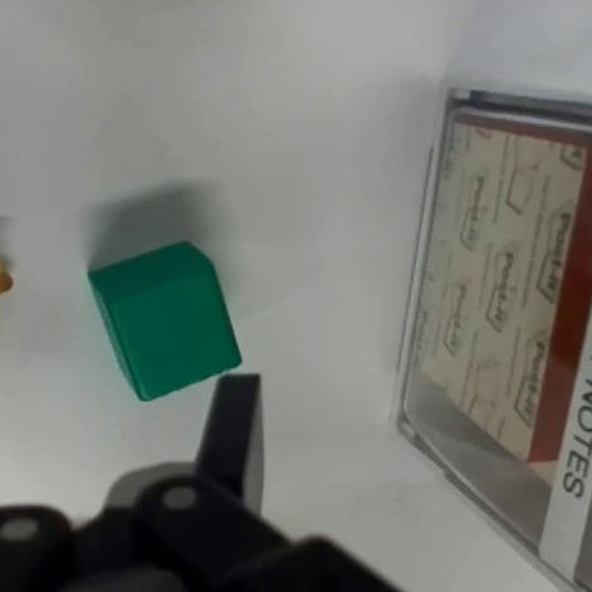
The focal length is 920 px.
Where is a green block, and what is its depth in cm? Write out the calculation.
Pixel: (162, 307)
Edge pixels: (144, 253), (190, 384)
Span in the image = √((190 - 144)² + (384 - 253)²) = 139 px
Real span ≈ 3.9 cm
Distance = focal length · real span / span in the image = 920 · 3.9 / 139 = 25.8 cm
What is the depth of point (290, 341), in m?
0.29
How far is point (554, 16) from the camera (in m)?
0.29
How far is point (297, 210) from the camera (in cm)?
27.5
